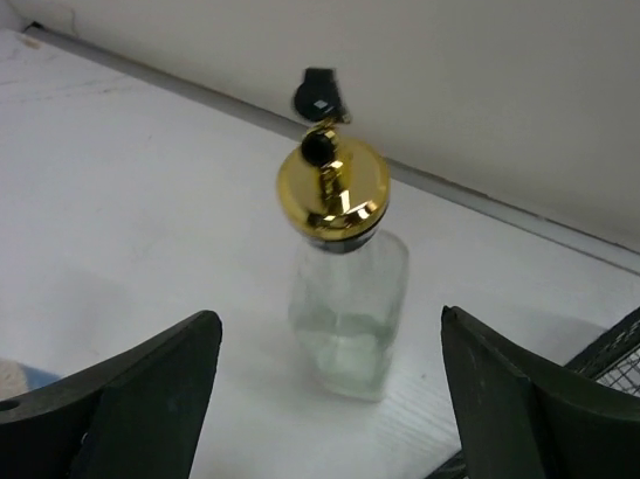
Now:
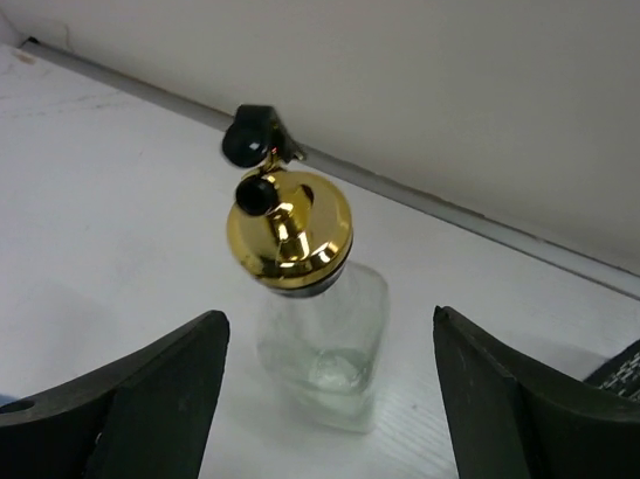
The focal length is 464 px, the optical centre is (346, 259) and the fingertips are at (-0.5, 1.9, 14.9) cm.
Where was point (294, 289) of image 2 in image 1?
[333, 241]
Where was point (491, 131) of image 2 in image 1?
[496, 114]
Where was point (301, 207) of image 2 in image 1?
[347, 167]
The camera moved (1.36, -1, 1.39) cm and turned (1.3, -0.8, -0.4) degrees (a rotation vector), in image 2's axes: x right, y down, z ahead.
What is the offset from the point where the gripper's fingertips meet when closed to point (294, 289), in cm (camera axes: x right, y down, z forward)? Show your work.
Match in image 1: (333, 241)
Lens distortion: small
Without the rotation = (333, 241) rotated by (-1.3, 0.8, 0.4) degrees = (340, 251)
Shift in x = 340 − 294 = 46 px
Pixels from centre = 340 − 346 = -6 px
Depth = (focal length × move right − pixels from centre × move ahead) / shift = (464 × 1.36 − (-6) × 1.39) / 46 = (631.04 − (-8.34)) / 46 = 639.38 / 46 = 13.9 cm
Right of the camera = (x − centre x) × depth / focal length = (294 − 346) × 13.9 / 464 = -1.6 cm
Down from the camera = (y − centre y) × depth / focal length = (289 − 259) × 13.9 / 464 = 0.9 cm
Offset = (right, down, depth) − fingertips = (-1.6, 0.9, 13.9) − (-0.5, 1.9, 14.9) = (-1.1, -1.0, -1.0) cm
Between the fingers? maybe
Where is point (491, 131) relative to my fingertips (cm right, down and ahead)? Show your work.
Match in image 1: (496, 114)
Lens distortion: small
Without the rotation = (496, 114) rotated by (-1.3, 0.8, 0.4) degrees = (503, 126)
Shift in x = 503 − 491 = 12 px
Pixels from centre = 503 − 346 = 157 px
Depth = (focal length × move right − pixels from centre × move ahead) / shift = (464 × 1.36 − 157 × 1.39) / 12 = (631.04 − 218.23) / 12 = 412.81 / 12 = 34.4 cm
Right of the camera ≈ 10.9 cm
Down from the camera ≈ -9.6 cm
Offset = (right, down, depth) − fingertips = (10.9, -9.6, 34.4) − (-0.5, 1.9, 14.9) = (11.4, -11.5, 19.5) cm
Between the fingers? no
